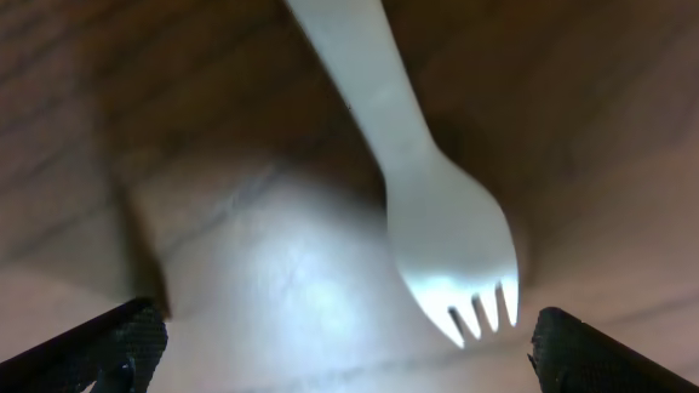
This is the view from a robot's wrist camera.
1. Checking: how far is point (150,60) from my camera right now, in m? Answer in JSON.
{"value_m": 0.078}
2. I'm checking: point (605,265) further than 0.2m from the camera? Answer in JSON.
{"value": false}
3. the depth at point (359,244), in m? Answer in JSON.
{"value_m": 0.098}
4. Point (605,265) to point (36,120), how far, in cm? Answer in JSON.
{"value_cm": 14.1}
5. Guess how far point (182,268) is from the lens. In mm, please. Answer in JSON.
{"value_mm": 97}
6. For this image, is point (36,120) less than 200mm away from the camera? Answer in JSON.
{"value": true}
